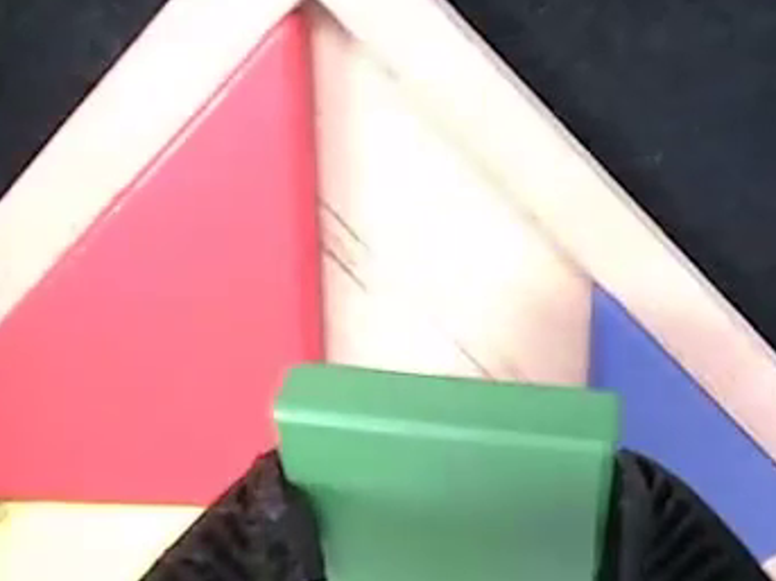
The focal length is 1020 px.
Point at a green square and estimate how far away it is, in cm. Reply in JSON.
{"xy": [460, 491], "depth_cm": 11.8}
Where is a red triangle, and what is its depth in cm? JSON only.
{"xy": [127, 380], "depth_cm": 14.4}
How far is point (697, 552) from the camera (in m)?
0.111
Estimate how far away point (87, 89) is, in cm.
13.4
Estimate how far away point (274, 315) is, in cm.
14.0
